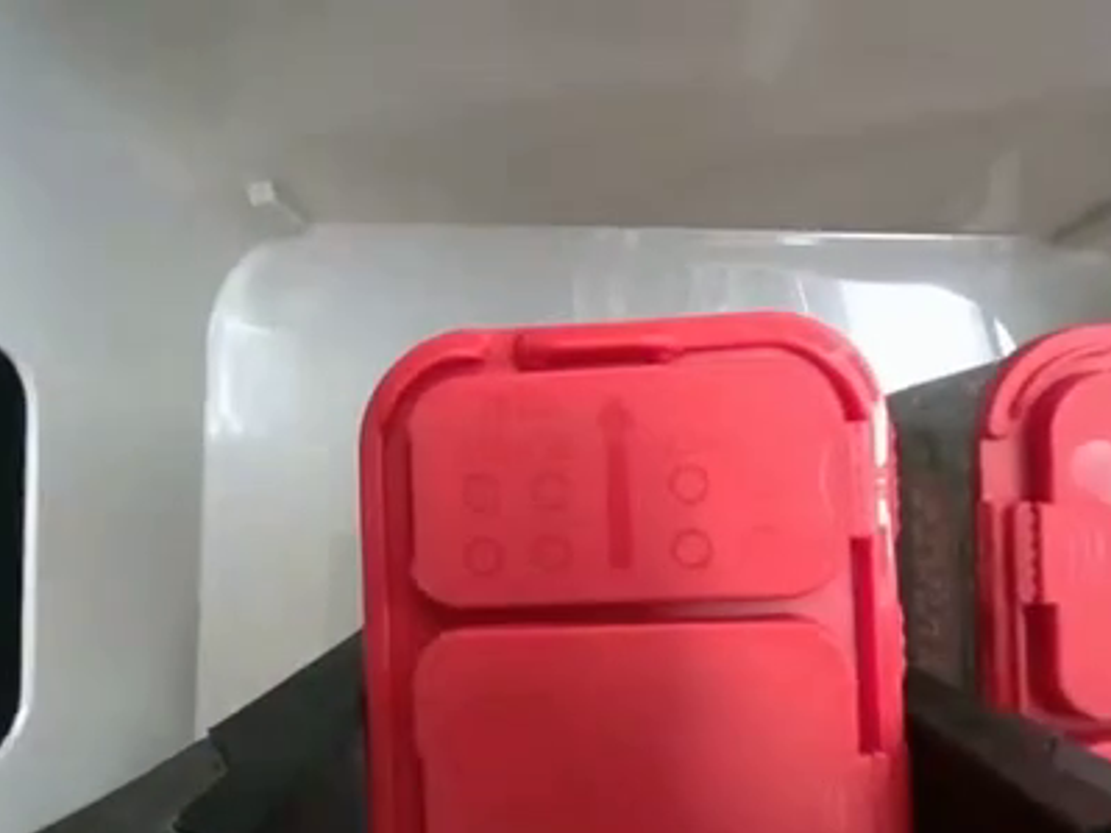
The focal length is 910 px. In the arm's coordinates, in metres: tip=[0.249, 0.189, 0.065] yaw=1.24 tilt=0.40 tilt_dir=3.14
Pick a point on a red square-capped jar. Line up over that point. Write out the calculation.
Red square-capped jar: at (633, 670)
Where the gripper would land: (616, 660)
Gap right in the picture ≈ 0.003 m
Gap up in the picture ≈ 0.004 m
Picture right, in the arm's axes = (cos(yaw), sin(yaw)) = (cos(1.24), sin(1.24)) = (0.325, 0.946)
Picture up, in the arm's axes = (-sin(yaw), cos(yaw)) = (-0.946, 0.325)
Move = gap right × picture right + gap up × picture up = 0.003 × (0.325, 0.946) + 0.004 × (-0.946, 0.325) = (-0.003, 0.004) m
Goal = tip + move = (0.249, 0.189) + (-0.003, 0.004) = (0.246, 0.193) m
Length of the move = √((-0.003)² + 0.004²) = 0.005 m
Lined up before moving (within 0.02 m)? 0.005 < 0.02, so yes
